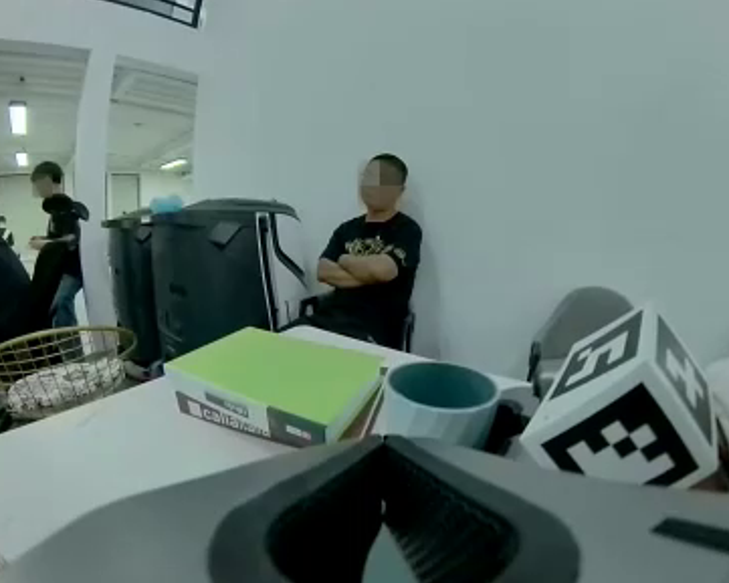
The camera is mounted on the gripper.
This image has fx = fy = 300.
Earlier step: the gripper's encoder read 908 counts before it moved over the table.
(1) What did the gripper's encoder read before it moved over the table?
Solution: 908 counts
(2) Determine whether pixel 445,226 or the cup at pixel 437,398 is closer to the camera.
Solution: The cup at pixel 437,398
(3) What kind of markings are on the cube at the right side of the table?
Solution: It has black and white square marker patterns on its faces.
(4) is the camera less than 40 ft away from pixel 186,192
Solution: Yep
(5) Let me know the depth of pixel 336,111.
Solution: 4.8 ft
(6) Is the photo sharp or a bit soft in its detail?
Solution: A bit soft and blurry
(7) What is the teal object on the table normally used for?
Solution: Holding drinks
